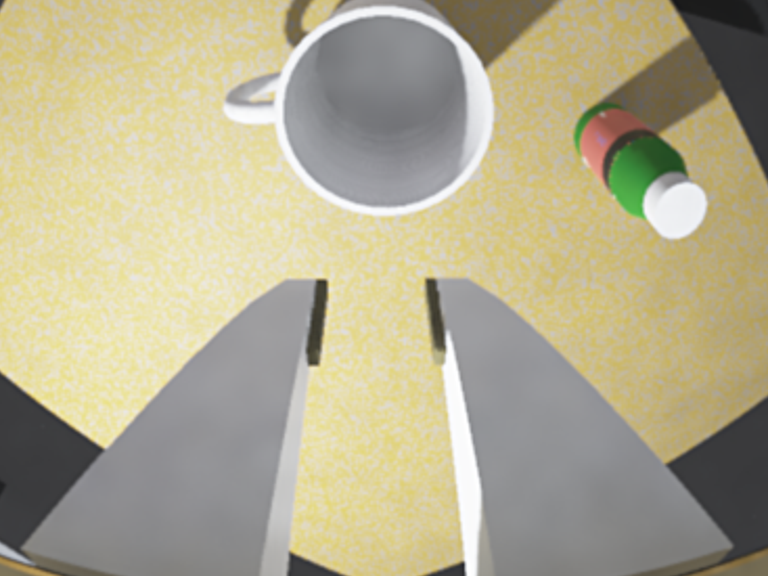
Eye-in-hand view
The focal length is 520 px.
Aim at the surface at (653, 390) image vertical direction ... down
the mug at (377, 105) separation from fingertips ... 221 mm
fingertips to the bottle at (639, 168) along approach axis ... 134 mm
